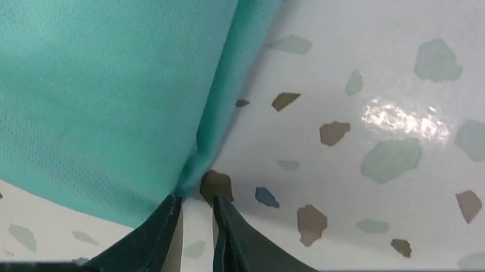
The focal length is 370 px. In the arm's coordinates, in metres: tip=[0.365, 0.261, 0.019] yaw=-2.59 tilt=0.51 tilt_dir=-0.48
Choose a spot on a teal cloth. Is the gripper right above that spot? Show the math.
Teal cloth: pixel (74, 60)
Going straight down, the gripper lands at: (201, 191)
Offset right in the image ≈ -0.044 m
Offset up in the image ≈ 0.056 m
Image right, in the arm's axes = (cos(yaw), sin(yaw)) = (cos(-2.59), sin(-2.59)) = (-0.852, -0.524)
Image up, in the arm's axes = (-sin(yaw), cos(yaw)) = (0.524, -0.852)
Move = offset right × image right + offset up × image up = -0.044 × (-0.852, -0.524) + 0.056 × (0.524, -0.852) = (0.067, -0.025) m
Target = tip + move = (0.365, 0.261) + (0.067, -0.025) = (0.432, 0.236) m
Length of the move = √(0.067² + (-0.025)²) = 0.072 m
Lined up (within 0.02 m)? 0.072 ≥ 0.02, so no
